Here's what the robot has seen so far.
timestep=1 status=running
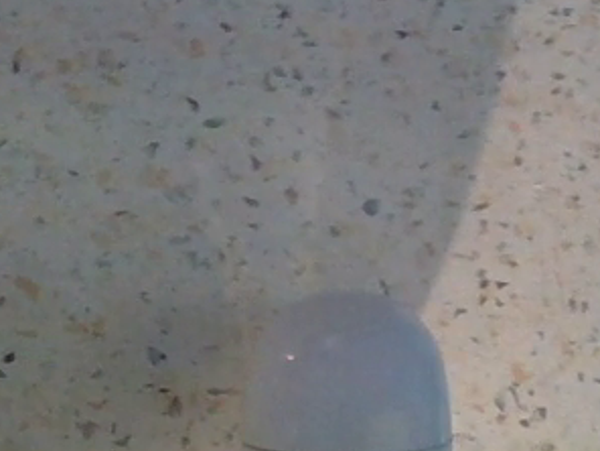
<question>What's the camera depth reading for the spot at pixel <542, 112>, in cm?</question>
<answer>16.1 centimeters</answer>
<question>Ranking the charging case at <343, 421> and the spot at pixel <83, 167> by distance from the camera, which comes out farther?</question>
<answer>the spot at pixel <83, 167></answer>
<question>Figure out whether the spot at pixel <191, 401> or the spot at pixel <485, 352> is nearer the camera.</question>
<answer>the spot at pixel <191, 401></answer>
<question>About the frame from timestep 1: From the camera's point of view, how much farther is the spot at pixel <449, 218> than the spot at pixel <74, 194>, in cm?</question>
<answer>2.7 centimeters</answer>
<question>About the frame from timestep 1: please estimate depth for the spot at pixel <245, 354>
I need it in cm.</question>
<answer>13.0 centimeters</answer>
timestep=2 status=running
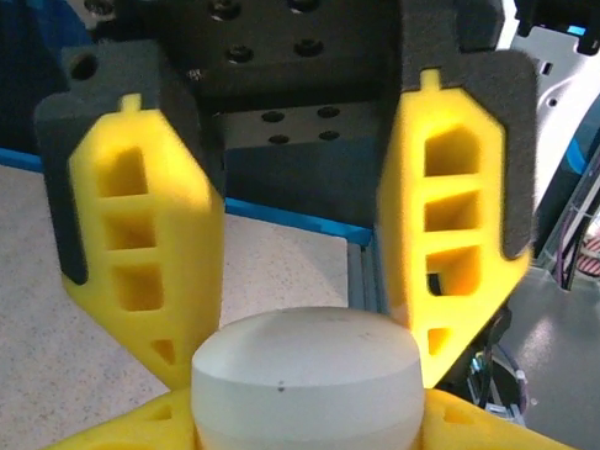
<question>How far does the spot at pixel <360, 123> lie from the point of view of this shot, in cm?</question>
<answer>14.4 centimeters</answer>
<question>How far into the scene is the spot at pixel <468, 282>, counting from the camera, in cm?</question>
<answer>9.7 centimeters</answer>
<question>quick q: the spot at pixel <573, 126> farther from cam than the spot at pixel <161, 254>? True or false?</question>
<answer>true</answer>
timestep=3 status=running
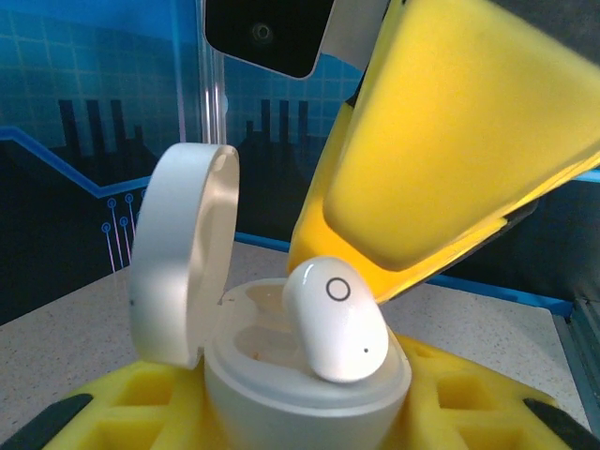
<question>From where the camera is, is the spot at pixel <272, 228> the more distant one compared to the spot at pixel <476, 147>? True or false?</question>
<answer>true</answer>
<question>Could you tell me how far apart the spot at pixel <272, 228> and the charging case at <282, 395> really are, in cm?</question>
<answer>78.7 centimeters</answer>
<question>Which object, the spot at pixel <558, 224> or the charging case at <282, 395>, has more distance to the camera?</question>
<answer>the spot at pixel <558, 224></answer>
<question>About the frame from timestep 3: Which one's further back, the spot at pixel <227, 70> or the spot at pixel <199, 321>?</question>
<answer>the spot at pixel <227, 70></answer>
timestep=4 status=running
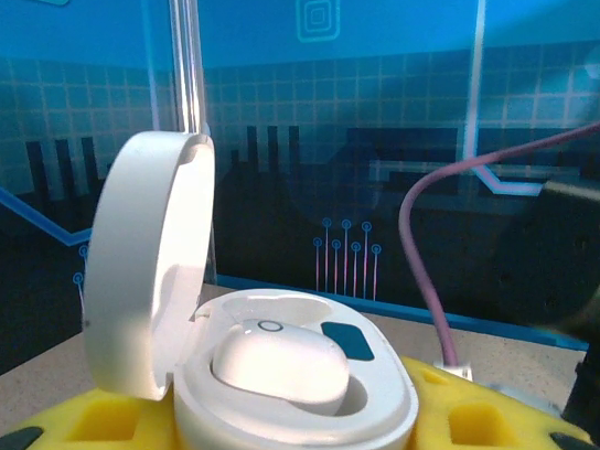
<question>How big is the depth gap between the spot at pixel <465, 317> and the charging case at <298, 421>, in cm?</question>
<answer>65.3 centimeters</answer>
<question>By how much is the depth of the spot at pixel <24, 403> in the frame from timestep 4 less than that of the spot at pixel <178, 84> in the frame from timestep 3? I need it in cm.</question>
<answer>22.4 centimeters</answer>
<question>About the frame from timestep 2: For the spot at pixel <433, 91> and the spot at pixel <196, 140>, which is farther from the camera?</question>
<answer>the spot at pixel <196, 140></answer>
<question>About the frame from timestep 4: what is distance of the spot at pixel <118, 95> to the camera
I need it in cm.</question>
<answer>68.4 centimeters</answer>
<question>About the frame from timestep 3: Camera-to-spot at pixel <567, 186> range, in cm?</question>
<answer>56.9 centimeters</answer>
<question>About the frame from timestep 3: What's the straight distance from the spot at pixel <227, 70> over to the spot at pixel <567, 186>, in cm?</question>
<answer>66.1 centimeters</answer>
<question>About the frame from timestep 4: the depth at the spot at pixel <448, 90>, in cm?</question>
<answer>64.1 centimeters</answer>
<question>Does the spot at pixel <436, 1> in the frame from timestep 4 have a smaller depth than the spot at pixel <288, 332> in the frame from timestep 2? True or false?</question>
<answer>false</answer>
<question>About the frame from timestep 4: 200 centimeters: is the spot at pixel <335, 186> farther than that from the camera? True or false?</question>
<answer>false</answer>
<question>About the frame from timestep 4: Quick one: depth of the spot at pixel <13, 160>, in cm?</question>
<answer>54.4 centimeters</answer>
